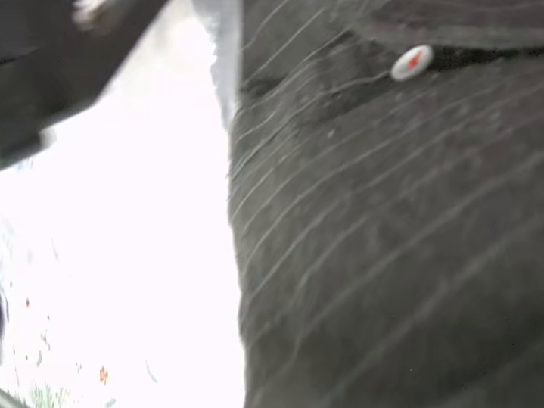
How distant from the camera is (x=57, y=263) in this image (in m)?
0.469

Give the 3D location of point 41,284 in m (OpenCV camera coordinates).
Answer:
(-0.234, 0.077, 0.500)

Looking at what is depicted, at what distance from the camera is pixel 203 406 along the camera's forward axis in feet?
1.012

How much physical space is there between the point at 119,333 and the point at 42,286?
6.42 inches

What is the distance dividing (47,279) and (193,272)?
0.254 metres

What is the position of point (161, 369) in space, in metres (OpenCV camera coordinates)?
(-0.076, 0.105, 0.341)

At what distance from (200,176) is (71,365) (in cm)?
25.8

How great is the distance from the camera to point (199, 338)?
0.308 meters

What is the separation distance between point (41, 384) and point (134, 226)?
25.6 cm

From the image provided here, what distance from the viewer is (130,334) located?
370 mm

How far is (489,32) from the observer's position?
11.9cm

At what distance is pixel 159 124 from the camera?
0.334 metres

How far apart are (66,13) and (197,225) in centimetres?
19.1

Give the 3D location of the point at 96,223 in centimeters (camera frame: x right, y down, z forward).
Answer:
(-14.4, 1.5, 40.7)

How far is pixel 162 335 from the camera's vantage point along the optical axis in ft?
1.115

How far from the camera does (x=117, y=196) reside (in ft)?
1.242

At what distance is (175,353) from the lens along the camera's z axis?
32.9 cm
